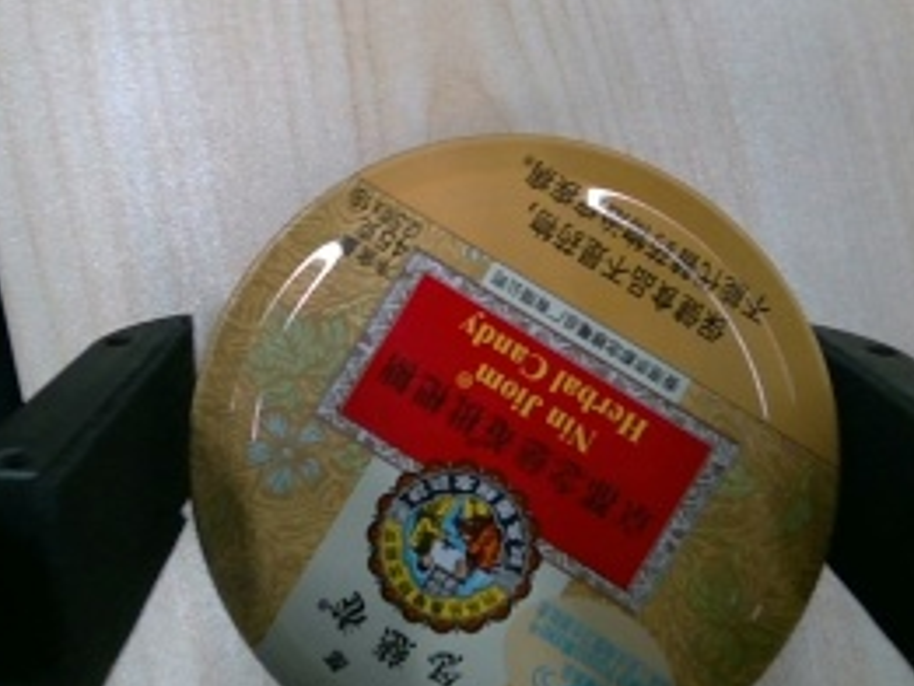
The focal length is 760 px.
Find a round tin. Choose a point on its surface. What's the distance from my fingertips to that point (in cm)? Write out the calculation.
Where the fingertips would meet: pixel (468, 345), depth ≈ 11.2 cm
Round tin: pixel (516, 432), depth ≈ 8.1 cm
Ahead = object depth - fingertip depth = 8.1 - 11.2 = -3.1 cm
Right of the fingertips ≈ 0.3 cm
Down from the fingertips ≈ 0.8 cm
Total distance = √(ahead² + right² + down²) = √((-3.1)² + 0.3² + 0.8²) = 3.2 cm
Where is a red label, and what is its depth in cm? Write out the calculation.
Location: (467, 397)
Opposite edges: (382, 341), (668, 519)
Apparent size = √((668 - 382)² + (519 - 341)²) = 337 px
Real size ≈ 3.6 cm
Depth = focal length × real size / apparent size = 760 × 3.6 / 337 = 8.1 cm
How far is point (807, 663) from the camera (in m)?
0.10
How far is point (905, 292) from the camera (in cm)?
10.4
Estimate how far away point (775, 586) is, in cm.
8.0
